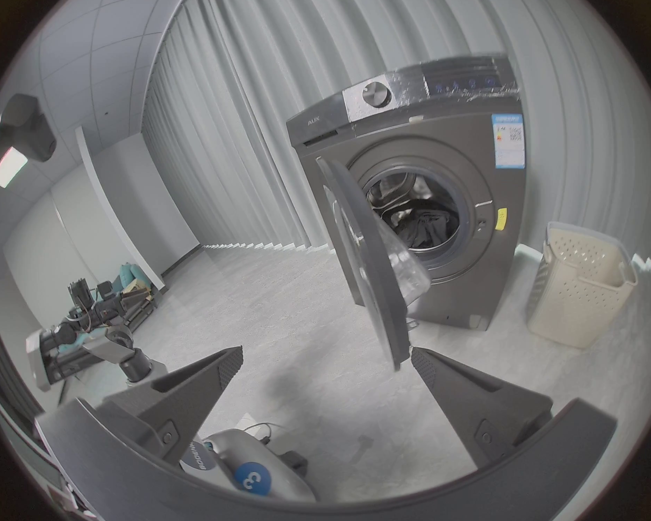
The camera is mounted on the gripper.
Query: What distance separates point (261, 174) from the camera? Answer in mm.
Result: 1334 millimetres.
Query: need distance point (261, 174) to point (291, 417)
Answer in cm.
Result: 155.9 centimetres.
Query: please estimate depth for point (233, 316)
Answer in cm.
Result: 117.7 centimetres.
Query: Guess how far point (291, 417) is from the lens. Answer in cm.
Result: 54.3 centimetres.
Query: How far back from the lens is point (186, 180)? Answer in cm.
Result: 207.2 centimetres.
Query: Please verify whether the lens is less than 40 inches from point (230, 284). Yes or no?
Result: No.
